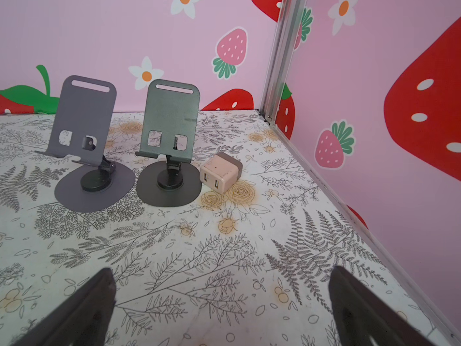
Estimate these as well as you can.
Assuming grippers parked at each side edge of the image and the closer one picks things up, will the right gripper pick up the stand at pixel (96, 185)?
No
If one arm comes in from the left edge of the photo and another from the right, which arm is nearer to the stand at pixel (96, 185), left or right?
Left
